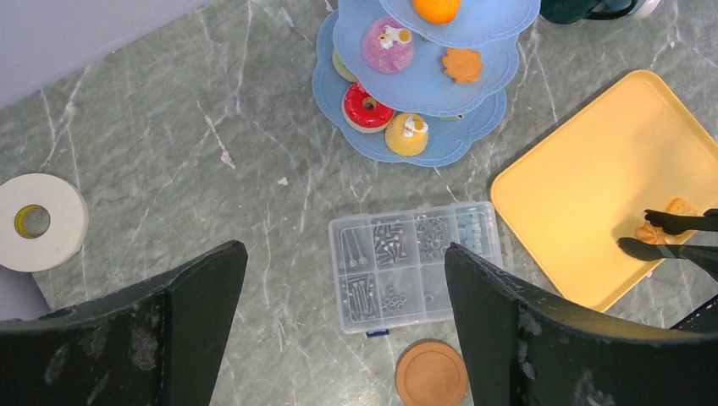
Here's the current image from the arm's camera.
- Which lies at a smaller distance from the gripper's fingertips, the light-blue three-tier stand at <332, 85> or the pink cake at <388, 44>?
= pink cake
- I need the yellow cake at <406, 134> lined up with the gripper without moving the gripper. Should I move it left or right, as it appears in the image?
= left
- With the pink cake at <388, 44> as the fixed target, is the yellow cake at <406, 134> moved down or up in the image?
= up
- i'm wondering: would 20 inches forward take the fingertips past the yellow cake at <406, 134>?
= Yep
